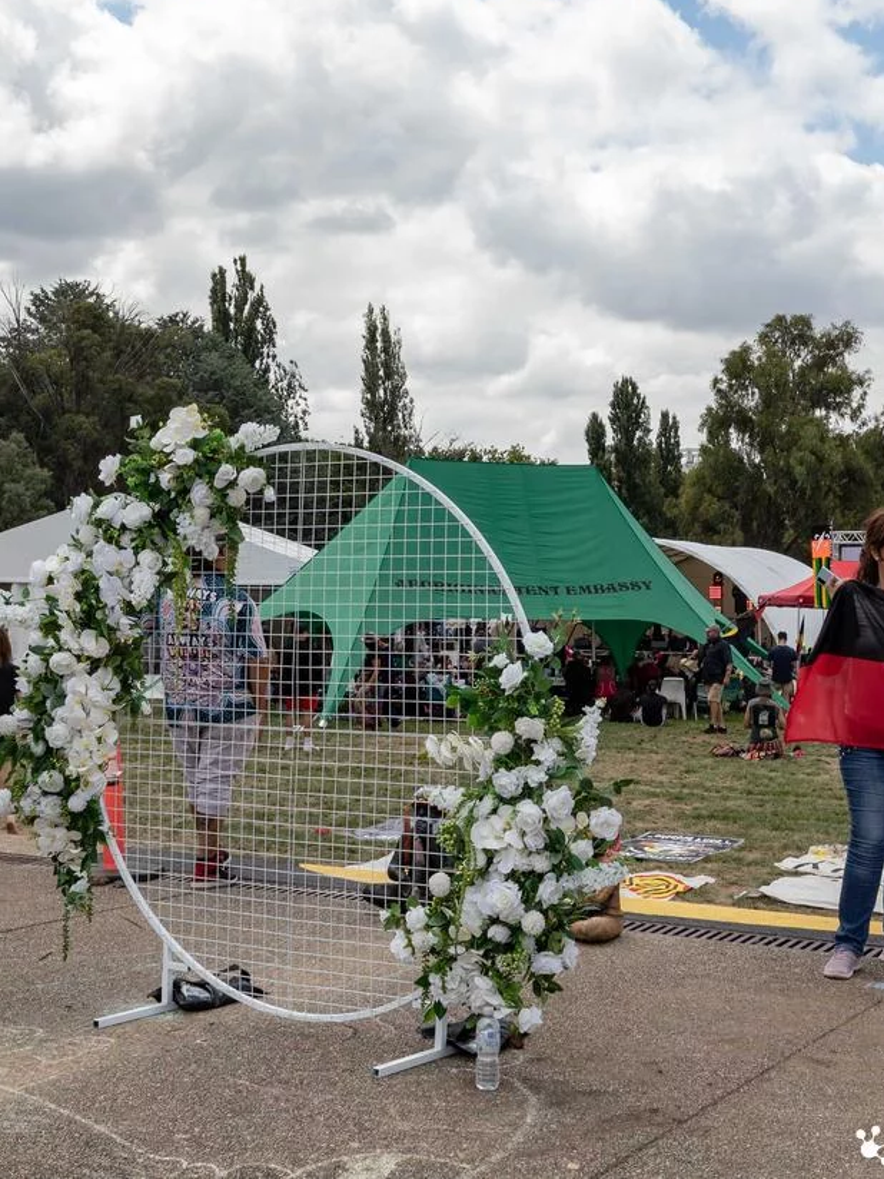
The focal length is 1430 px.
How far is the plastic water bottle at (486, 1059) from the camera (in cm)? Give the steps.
Edges: (489, 1017), (486, 1092)
Physical span: about 22.6 cm
Apparent span = sqrt((489 - 486)^2 + (1092 - 1017)^2) = 75 px
Depth = focal length * physical span / apparent span = 1430 * 22.6 / 75 = 430.9 cm
